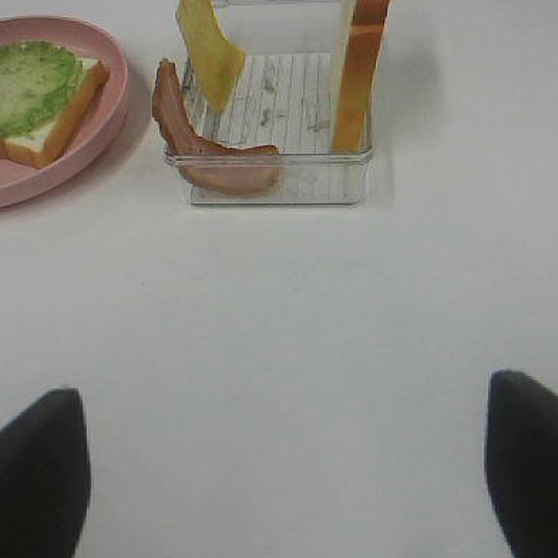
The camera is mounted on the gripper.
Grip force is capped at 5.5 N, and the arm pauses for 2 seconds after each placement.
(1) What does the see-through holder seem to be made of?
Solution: Clear plastic, it seems.
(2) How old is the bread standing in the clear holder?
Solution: Can't tell from the photo.
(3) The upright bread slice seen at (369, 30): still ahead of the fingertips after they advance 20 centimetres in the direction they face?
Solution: Yep
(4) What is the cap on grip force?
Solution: The grip force is capped at 5.5 N.
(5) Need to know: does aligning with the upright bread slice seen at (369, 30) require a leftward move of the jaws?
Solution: Nope
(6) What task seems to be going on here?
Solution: Putting together a sandwich.
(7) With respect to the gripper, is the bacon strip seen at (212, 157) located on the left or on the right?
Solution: Left
